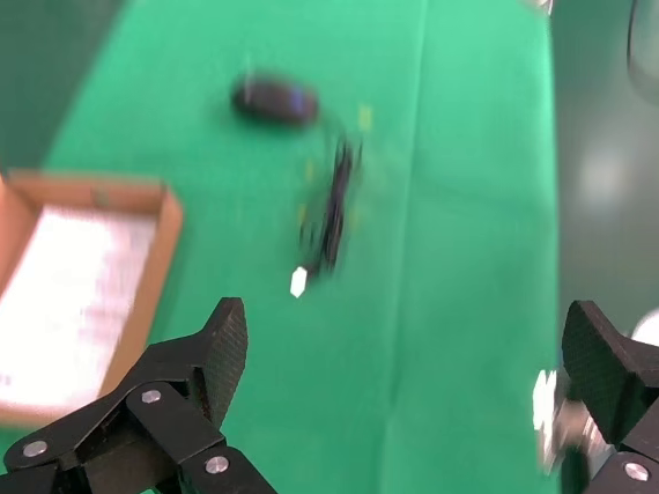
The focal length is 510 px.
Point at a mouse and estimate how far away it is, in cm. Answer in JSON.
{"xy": [269, 98], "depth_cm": 55.8}
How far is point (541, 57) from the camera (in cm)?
61.6
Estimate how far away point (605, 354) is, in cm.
13.4
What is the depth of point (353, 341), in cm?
46.8
